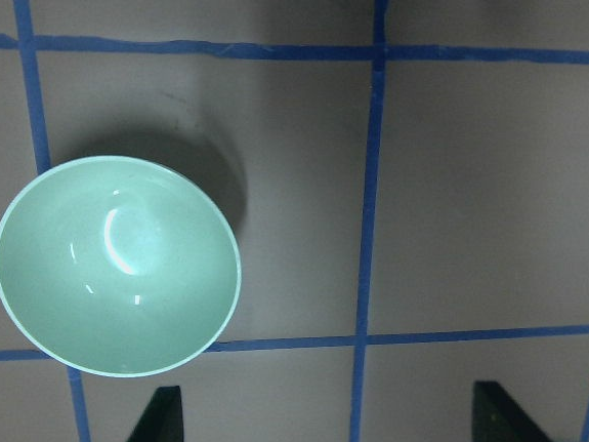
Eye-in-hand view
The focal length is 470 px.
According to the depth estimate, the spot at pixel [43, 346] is 12.3in from the camera.
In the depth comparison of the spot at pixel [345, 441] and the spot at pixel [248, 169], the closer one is the spot at pixel [248, 169].
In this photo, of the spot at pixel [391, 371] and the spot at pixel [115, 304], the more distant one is the spot at pixel [391, 371].
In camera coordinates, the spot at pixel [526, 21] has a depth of 13.8in.
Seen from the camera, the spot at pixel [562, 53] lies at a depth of 14.2in.
